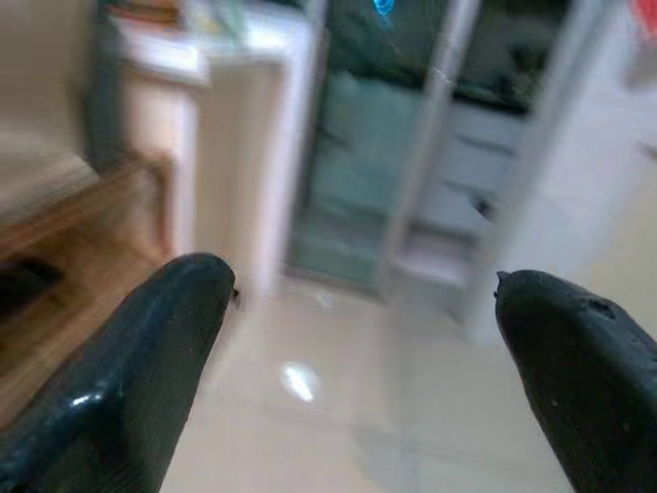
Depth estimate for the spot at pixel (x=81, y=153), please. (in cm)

52.7

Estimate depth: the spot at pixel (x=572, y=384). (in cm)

7.4

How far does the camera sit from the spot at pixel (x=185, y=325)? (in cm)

7.7

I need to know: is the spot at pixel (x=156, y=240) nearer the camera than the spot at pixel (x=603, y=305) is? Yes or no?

no

